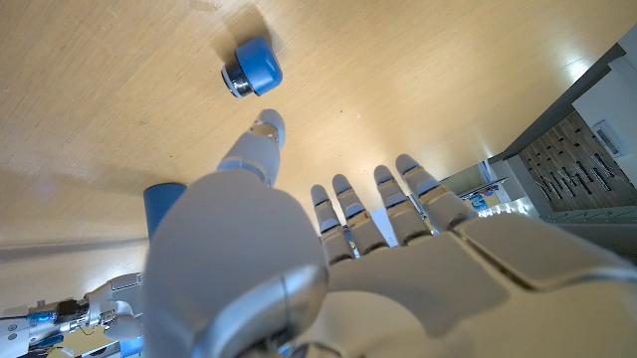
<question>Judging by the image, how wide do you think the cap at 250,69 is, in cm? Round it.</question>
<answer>Around 6 cm, I'd say.</answer>
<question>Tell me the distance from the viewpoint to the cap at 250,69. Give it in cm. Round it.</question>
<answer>I'd say 21 cm.</answer>
